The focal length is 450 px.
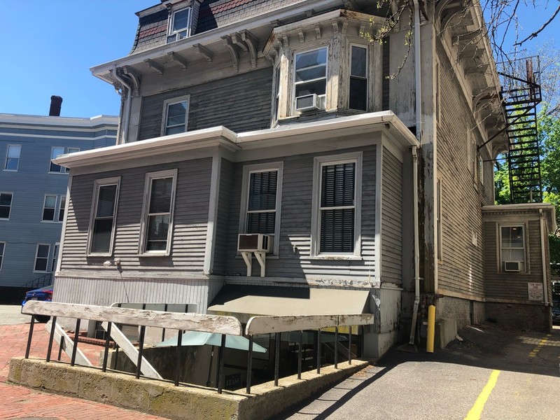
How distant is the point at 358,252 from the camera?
30.9 feet

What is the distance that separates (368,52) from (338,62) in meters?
0.93

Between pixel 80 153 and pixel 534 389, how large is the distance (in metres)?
12.1

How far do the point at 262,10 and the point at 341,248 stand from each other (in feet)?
27.1

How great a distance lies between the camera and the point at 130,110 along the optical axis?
1648 centimetres

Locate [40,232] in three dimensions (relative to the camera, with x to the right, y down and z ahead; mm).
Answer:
(-15421, 1418, 29219)

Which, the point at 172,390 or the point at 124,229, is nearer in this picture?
the point at 172,390

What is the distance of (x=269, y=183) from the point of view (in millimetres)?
11156

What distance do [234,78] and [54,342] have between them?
9159 mm

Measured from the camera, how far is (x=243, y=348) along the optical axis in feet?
24.3

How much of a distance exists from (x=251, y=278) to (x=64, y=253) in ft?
20.8

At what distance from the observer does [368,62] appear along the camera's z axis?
1198 centimetres

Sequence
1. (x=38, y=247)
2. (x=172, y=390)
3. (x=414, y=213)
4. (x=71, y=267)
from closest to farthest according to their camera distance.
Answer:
1. (x=172, y=390)
2. (x=414, y=213)
3. (x=71, y=267)
4. (x=38, y=247)

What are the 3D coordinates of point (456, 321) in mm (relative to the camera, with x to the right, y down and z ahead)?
(4696, 2978, 12117)

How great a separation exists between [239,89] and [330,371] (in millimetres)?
10096

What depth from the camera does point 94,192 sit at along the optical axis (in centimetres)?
1316

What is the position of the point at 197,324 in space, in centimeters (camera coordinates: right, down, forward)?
(-91, 127, 505)

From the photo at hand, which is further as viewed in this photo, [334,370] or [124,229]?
[124,229]

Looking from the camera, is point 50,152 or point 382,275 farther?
point 50,152

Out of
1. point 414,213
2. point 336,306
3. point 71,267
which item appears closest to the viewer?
point 336,306

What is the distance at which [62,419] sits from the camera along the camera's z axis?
4.82m

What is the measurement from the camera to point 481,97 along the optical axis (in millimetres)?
17531

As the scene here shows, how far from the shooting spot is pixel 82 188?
1348 centimetres
